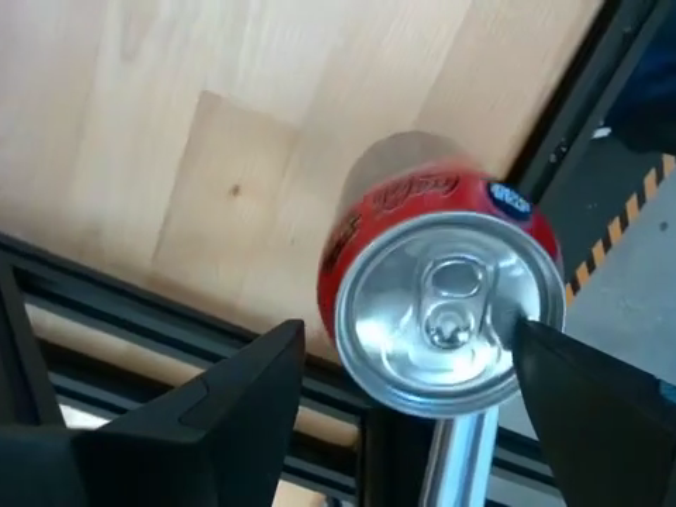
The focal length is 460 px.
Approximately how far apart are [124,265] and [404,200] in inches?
7.48

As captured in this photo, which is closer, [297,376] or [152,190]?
[297,376]

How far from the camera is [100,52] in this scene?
20.8cm

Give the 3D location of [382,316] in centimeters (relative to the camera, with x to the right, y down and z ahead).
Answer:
(1.1, 1.5, 11.0)

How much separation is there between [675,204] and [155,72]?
3.831 feet

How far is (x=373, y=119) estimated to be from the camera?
0.688ft

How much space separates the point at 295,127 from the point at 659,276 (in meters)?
1.18

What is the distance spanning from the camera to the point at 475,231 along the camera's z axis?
0.10 metres

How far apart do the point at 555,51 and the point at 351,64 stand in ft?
0.29

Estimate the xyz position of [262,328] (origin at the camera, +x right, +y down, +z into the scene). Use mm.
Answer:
(-42, 42, 257)

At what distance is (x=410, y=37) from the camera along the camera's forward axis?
0.20m

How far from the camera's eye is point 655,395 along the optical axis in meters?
0.06

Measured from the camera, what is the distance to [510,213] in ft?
0.34

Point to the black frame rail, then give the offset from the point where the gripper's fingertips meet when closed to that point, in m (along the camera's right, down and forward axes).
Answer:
(110, 295), offset (-0.134, 0.001, 0.132)

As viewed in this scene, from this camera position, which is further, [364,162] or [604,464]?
[364,162]

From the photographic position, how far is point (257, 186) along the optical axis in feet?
0.74

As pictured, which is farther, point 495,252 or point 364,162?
point 364,162

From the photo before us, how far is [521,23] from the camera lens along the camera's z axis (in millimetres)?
191
